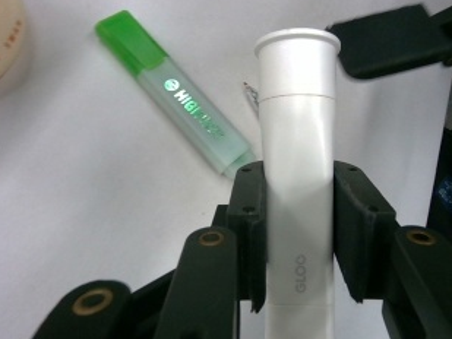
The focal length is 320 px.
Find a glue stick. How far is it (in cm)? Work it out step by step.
Pixel: (297, 171)
Endpoints: (266, 184), (332, 184)
Span in pixels = 332 - 266 = 66 px
Actual span ≈ 1.7 cm
Distance = focal length · actual span / span in pixels = 320 · 1.7 / 66 = 8.2 cm
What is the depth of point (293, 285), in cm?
8.0
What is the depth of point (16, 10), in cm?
16.4
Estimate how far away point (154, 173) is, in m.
0.18
